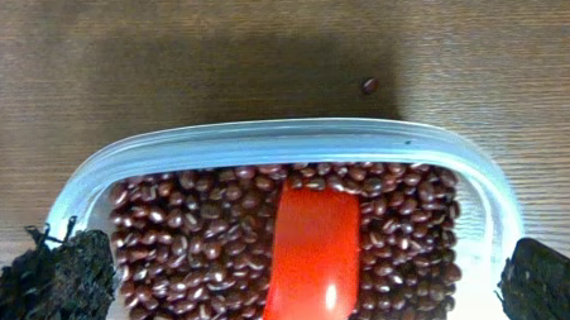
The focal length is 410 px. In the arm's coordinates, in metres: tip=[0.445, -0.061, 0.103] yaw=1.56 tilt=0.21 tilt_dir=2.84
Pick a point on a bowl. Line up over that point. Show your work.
Bowl: at (291, 139)
Spot straight below the gripper: (305, 163)
Gap right in the image ≈ -0.005 m
Gap up in the image ≈ 0.016 m
Image right, in the arm's axes = (cos(yaw), sin(yaw)) = (cos(1.56), sin(1.56)) = (0.011, 1.000)
Image up, in the arm's axes = (-sin(yaw), cos(yaw)) = (-1.000, 0.011)
Move = gap right × image right + gap up × image up = -0.005 × (0.011, 1.000) + 0.016 × (-1.000, 0.011) = (-0.016, -0.005) m
Goal = tip + move = (0.445, -0.061) + (-0.016, -0.005) = (0.429, -0.066) m
Length of the move = √((-0.016)² + (-0.005)²) = 0.017 m
Lined up before the move (within 0.02 m)? 0.017 < 0.02, so yes
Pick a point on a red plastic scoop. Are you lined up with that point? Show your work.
Red plastic scoop: at (314, 266)
Spot straight below the gripper: (305, 163)
Gap right in the image ≈ 0.002 m
Gap up in the image ≈ -0.032 m
Image right, in the arm's axes = (cos(yaw), sin(yaw)) = (cos(1.56), sin(1.56)) = (0.011, 1.000)
Image up, in the arm's axes = (-sin(yaw), cos(yaw)) = (-1.000, 0.011)
Move = gap right × image right + gap up × image up = 0.002 × (0.011, 1.000) + (-0.032) × (-1.000, 0.011) = (0.032, 0.002) m
Goal = tip + move = (0.445, -0.061) + (0.032, 0.002) = (0.477, -0.059) m
Length of the move = √(0.032² + 0.002²) = 0.032 m
Lined up (within 0.02 m)? 0.032 ≥ 0.02, so no
